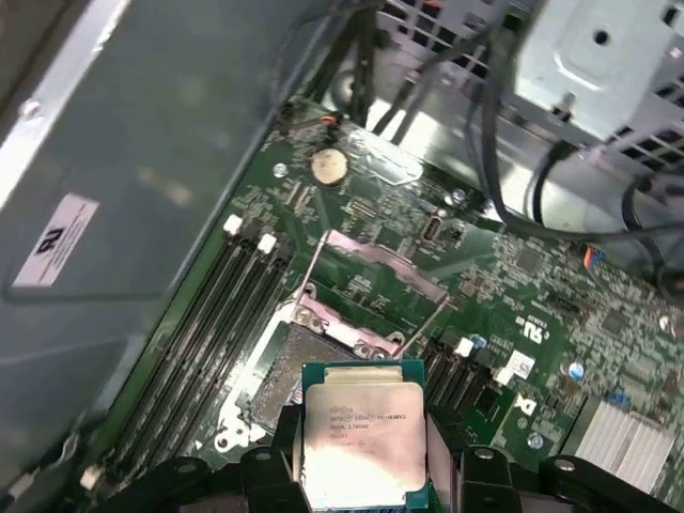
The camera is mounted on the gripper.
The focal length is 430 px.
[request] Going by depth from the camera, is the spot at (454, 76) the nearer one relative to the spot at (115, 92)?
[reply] no
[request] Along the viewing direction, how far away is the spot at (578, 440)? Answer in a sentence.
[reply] The camera is 22.2 centimeters from the spot at (578, 440).
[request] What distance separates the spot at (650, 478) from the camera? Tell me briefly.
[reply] Depth: 22.2 centimeters.
